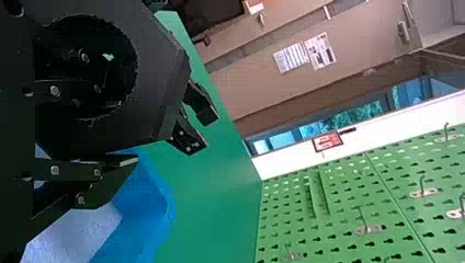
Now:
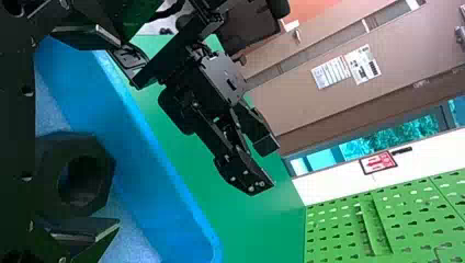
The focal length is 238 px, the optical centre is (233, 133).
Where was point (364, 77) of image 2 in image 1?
[321, 63]
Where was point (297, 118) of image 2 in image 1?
[260, 101]
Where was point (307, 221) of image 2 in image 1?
[263, 193]
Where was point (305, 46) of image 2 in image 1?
[268, 30]
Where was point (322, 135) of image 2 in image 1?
[283, 117]
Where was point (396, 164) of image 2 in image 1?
[342, 143]
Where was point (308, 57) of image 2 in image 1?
[271, 41]
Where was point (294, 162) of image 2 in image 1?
[257, 143]
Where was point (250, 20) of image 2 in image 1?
[215, 0]
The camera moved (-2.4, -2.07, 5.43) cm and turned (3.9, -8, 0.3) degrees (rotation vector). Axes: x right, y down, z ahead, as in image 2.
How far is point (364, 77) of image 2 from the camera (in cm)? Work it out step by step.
In image 1: (321, 63)
Lens distortion: small
Corrected for the turn = (321, 63) rotated by (-3.9, 8, -0.3) degrees = (359, 76)
Parallax in x = 359 - 364 = -5 px, too small to triangulate
Depth: about 211.7 cm
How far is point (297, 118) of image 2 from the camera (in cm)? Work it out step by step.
In image 1: (260, 101)
Lens distortion: small
Corrected for the turn = (260, 101) rotated by (-3.9, 8, -0.3) degrees = (294, 117)
Parallax in x = 294 - 297 = -3 px, too small to triangulate
Depth: about 240.9 cm
